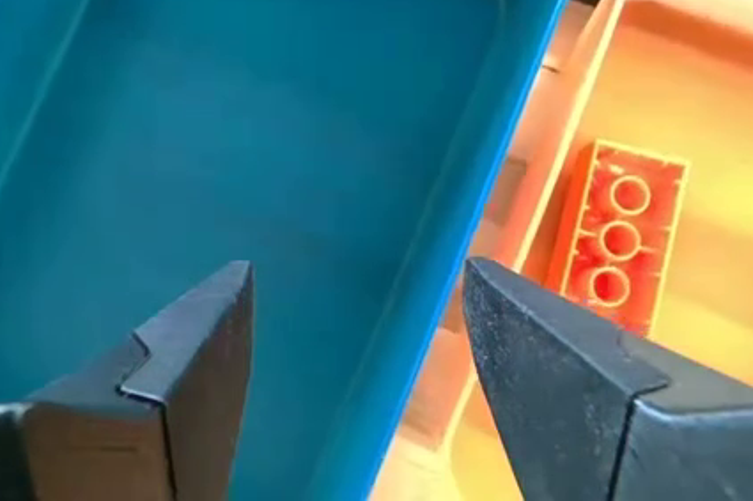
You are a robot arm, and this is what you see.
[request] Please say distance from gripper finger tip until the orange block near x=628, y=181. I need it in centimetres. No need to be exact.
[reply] 14 centimetres
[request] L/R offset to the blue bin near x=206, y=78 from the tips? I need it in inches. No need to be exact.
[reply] left by 2 inches
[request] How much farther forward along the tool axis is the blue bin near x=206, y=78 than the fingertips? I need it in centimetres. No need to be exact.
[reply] 15 centimetres
